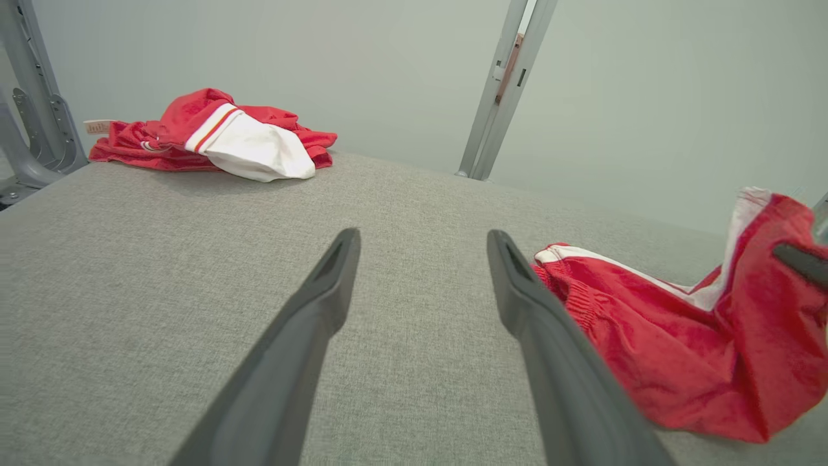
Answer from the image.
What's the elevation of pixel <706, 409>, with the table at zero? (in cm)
2.1

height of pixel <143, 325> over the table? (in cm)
0.0

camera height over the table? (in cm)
20.0

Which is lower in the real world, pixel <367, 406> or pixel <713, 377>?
pixel <367, 406>

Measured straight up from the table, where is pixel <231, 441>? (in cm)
13.6

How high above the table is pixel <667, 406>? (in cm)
1.7

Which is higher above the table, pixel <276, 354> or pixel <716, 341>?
pixel <276, 354>

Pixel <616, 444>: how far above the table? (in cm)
14.8

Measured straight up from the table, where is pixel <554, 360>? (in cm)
14.3

